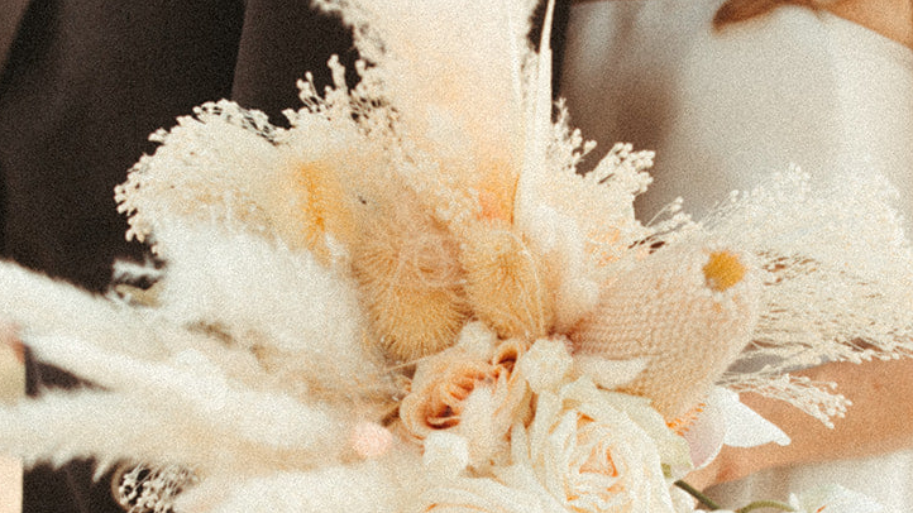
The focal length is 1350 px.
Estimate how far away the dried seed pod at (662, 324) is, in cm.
80.5
